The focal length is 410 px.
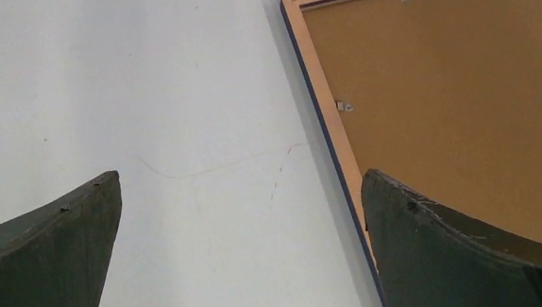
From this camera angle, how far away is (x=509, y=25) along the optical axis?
1.370 ft

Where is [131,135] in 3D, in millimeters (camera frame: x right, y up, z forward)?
(-132, 17, 377)

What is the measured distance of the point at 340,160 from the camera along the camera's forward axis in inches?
14.37

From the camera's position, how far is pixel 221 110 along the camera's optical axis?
15.26 inches

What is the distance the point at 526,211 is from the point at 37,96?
463mm

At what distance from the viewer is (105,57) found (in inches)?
15.70

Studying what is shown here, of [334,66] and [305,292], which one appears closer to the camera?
[305,292]

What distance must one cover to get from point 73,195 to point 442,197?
0.326m

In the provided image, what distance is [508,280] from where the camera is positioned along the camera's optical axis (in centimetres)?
7.1

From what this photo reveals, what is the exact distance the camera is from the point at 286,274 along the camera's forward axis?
1.148ft

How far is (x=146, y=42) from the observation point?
405 millimetres

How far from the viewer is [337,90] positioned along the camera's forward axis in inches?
15.40

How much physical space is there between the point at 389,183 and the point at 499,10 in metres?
0.386

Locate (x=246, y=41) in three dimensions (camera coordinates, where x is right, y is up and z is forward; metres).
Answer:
(-0.025, 0.115, 0.410)

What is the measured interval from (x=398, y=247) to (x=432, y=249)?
0.071 feet

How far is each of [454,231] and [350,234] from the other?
0.903ft

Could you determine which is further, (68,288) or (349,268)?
(349,268)

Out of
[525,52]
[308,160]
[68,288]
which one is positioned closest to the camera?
[68,288]

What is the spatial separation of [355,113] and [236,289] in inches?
7.47

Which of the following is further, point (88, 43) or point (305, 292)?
point (88, 43)

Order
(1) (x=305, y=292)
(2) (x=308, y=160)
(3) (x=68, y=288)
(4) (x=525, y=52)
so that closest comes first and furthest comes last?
(3) (x=68, y=288)
(1) (x=305, y=292)
(2) (x=308, y=160)
(4) (x=525, y=52)

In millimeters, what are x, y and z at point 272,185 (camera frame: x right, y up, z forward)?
(0, -28, 370)

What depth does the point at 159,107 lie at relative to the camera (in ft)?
1.267
